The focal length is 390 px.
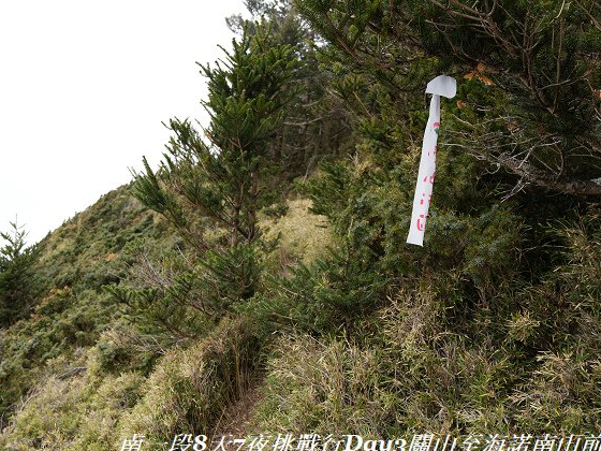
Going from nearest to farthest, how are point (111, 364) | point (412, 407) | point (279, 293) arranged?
point (412, 407), point (279, 293), point (111, 364)

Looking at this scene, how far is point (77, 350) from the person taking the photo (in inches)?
298

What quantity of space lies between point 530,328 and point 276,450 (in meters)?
2.00

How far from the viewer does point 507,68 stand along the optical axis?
2.38 metres

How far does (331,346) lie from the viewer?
3.40 m

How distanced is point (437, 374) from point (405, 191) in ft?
5.44

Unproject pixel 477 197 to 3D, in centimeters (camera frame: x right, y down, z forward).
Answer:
(151, -24, 356)

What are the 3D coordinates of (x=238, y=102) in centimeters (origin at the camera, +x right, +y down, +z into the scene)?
(-77, -150, 484)

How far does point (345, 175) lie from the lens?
5346 mm

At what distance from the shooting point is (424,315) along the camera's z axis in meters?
3.23

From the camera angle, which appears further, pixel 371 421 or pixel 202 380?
pixel 202 380

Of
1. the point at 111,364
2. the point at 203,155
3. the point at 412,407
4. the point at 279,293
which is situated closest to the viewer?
the point at 412,407

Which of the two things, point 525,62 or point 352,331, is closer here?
point 525,62

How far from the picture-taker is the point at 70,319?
8455 mm

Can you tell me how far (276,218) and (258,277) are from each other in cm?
445

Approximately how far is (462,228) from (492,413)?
1341 mm

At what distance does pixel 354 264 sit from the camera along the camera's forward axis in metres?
3.73

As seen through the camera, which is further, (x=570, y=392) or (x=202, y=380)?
(x=202, y=380)

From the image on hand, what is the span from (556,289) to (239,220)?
3.61m

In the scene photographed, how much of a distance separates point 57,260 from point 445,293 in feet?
43.7

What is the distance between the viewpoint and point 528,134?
8.89 ft

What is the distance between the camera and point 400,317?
331 cm

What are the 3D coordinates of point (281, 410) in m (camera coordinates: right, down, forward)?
(-0.17, 1.56, 3.28)
